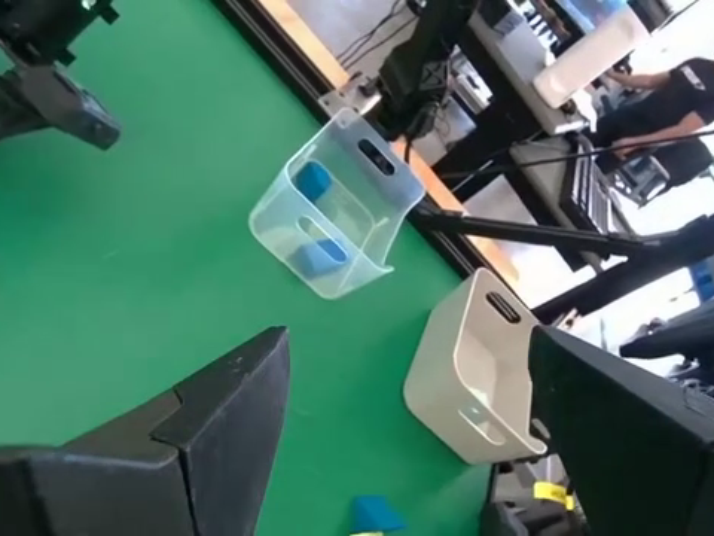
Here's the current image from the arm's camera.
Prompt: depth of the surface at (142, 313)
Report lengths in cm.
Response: Roughly 35.8 centimetres.

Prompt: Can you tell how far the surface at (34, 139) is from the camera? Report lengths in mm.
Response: 370 millimetres from the camera.

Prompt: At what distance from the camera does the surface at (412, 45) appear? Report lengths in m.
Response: 0.560 metres or so.

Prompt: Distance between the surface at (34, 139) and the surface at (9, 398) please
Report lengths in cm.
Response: About 20.2 centimetres apart.

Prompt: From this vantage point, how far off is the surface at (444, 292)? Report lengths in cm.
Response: 65.4 centimetres from the camera.

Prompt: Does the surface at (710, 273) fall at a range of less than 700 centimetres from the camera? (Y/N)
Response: Y

